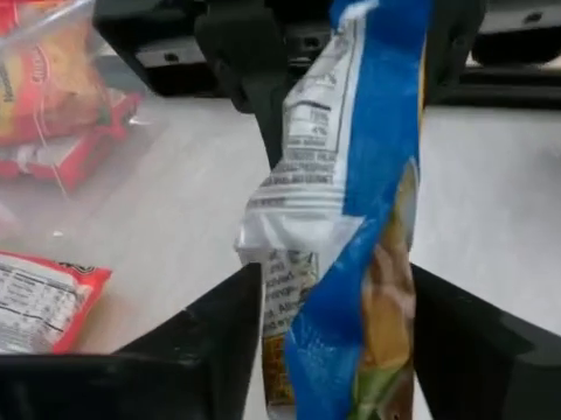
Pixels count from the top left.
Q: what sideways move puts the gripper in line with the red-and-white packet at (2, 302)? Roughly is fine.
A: Left by 18 centimetres
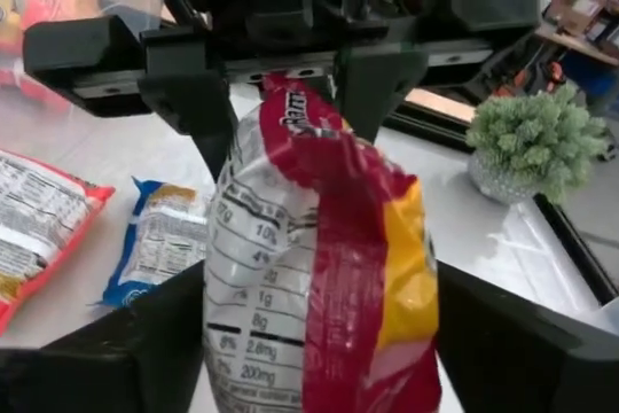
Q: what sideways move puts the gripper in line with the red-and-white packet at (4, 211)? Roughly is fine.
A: Left by 18 centimetres
